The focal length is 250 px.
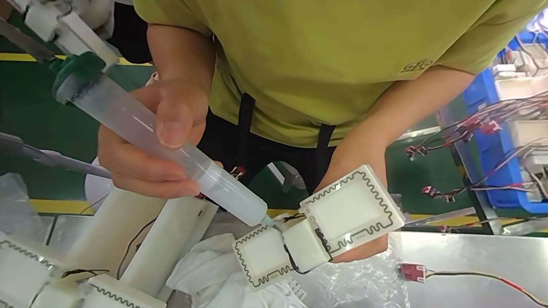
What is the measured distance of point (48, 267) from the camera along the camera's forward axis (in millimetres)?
215

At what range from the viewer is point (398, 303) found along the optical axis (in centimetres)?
34.7

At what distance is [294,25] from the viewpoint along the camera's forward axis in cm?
24.0

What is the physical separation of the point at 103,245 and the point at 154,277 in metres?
0.091

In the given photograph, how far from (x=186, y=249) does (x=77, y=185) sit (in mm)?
902

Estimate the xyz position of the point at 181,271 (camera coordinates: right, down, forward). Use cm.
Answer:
(-11.9, 15.2, 31.9)

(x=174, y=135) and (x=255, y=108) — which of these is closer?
(x=174, y=135)

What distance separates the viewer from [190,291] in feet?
1.033

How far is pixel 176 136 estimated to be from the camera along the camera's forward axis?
15.8cm

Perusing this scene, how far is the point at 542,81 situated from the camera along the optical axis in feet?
1.655

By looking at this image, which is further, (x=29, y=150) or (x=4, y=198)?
(x=29, y=150)

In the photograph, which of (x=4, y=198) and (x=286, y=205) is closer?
(x=4, y=198)

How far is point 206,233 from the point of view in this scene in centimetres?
36.1

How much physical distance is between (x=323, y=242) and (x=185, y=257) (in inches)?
8.10

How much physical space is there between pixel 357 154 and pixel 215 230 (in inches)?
9.18

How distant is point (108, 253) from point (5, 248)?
0.265 ft

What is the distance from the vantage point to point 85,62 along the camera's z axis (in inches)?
5.06

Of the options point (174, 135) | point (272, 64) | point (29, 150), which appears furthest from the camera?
point (29, 150)

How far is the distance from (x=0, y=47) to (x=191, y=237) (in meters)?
0.744

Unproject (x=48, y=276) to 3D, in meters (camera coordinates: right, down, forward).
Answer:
(-0.195, 0.106, 0.212)

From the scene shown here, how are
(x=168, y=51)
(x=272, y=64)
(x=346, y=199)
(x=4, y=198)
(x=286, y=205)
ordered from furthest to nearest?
(x=286, y=205) > (x=4, y=198) > (x=168, y=51) > (x=272, y=64) > (x=346, y=199)

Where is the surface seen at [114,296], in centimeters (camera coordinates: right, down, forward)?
(-13.7, 12.2, 21.2)

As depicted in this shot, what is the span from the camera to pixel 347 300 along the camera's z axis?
1.107 feet
